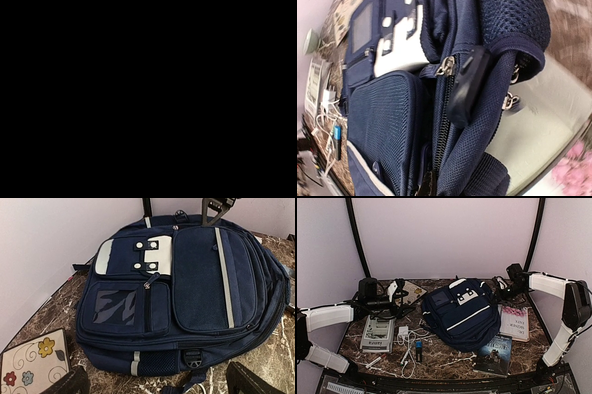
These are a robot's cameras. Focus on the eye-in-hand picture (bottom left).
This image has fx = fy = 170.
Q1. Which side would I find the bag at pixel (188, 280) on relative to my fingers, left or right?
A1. Right, I think.

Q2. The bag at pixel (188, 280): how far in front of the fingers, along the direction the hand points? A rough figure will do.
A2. About 21 cm.

